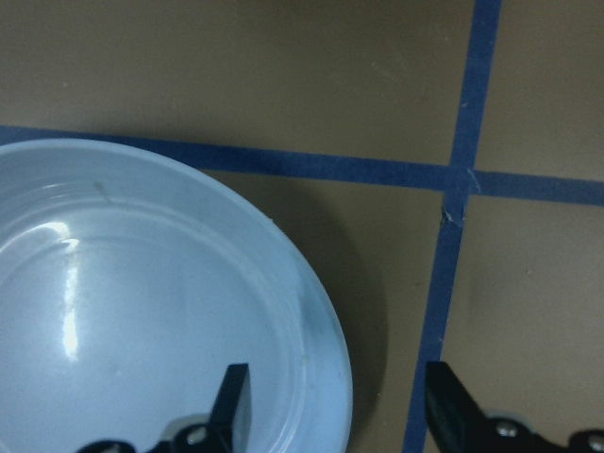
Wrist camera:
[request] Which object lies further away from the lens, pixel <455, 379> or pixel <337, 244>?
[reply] Pixel <337, 244>.
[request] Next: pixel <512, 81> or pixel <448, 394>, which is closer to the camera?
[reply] Pixel <448, 394>.
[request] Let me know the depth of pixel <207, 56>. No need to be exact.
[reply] 17 centimetres.
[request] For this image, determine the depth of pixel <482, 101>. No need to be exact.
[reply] 17 centimetres.
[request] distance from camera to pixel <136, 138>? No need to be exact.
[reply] 17 centimetres.
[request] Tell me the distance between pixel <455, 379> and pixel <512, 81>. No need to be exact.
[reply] 11 centimetres.
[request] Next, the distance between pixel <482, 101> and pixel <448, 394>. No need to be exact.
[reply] 11 centimetres.
